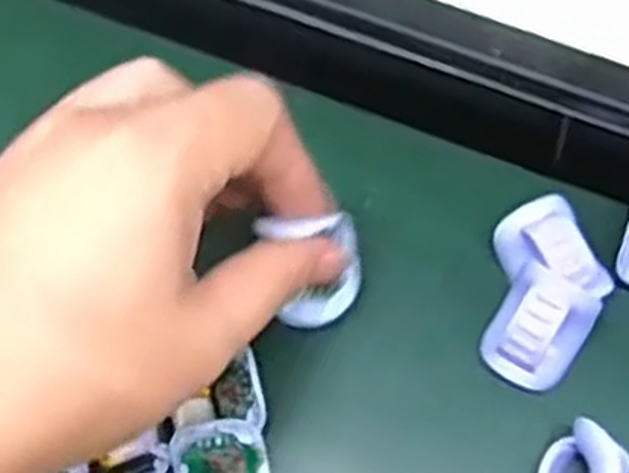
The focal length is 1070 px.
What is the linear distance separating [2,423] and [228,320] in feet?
0.225

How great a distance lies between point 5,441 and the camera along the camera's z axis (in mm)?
260

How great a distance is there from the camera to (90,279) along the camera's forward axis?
0.264 meters

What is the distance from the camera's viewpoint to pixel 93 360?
26.5 cm

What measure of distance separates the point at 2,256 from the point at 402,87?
0.540 ft

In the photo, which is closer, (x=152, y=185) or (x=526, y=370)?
(x=152, y=185)

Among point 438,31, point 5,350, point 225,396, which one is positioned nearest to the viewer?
point 5,350

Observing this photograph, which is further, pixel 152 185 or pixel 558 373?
pixel 558 373

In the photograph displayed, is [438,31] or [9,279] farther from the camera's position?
[438,31]

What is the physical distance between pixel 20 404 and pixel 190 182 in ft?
0.224

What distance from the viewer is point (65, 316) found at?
0.262 metres

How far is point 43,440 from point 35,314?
0.031m

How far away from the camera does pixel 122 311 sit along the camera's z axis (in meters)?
0.267

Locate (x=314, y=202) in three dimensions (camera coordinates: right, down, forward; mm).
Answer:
(0, -11, 334)

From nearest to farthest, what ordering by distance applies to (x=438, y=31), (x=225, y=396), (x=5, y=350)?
(x=5, y=350) < (x=438, y=31) < (x=225, y=396)

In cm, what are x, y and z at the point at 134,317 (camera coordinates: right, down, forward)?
(-4.5, 2.0, 27.0)

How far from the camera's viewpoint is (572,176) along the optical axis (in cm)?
36.2

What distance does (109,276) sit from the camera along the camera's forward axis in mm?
265

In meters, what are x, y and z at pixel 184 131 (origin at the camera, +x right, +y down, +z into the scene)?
(-0.033, -0.027, 0.276)

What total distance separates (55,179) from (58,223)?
0.49 inches

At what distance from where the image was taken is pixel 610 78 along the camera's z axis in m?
0.311

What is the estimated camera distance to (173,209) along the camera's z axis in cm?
27.4

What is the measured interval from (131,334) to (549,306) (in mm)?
137
